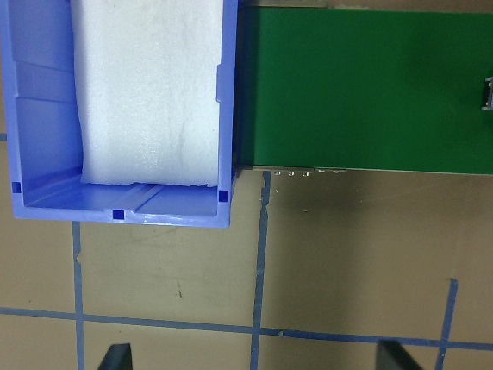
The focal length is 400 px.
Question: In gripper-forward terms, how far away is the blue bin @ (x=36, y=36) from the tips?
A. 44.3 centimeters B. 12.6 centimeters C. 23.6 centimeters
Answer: C. 23.6 centimeters

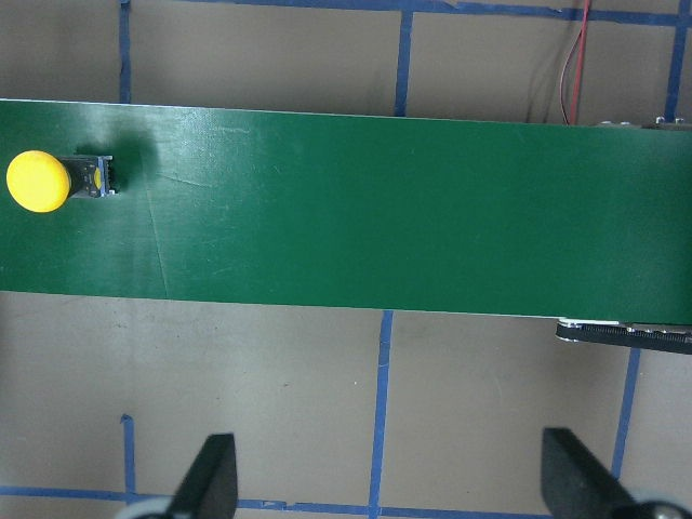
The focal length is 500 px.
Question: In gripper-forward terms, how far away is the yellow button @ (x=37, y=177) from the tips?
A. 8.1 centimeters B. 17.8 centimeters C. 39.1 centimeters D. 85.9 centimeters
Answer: B. 17.8 centimeters

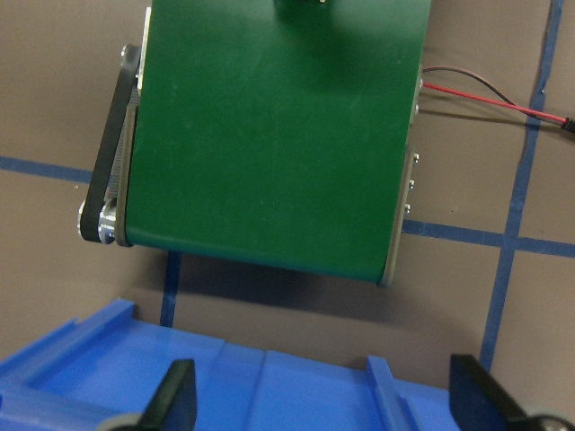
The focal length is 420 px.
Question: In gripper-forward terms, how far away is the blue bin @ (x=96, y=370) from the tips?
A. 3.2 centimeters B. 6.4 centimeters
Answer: B. 6.4 centimeters

